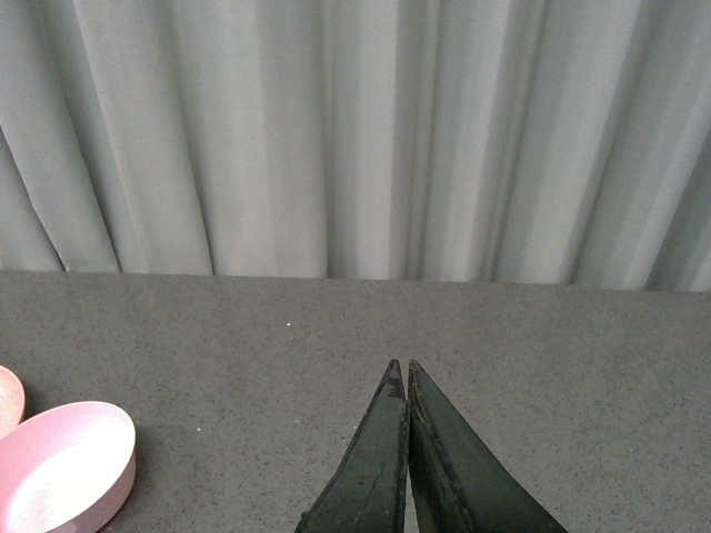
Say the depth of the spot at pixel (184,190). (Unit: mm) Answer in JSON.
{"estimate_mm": 599}
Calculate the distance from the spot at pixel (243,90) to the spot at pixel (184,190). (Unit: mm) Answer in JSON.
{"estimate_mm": 161}
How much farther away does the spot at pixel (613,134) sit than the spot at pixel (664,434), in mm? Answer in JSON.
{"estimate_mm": 150}
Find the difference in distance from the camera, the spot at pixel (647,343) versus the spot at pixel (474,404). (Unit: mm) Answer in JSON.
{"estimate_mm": 91}
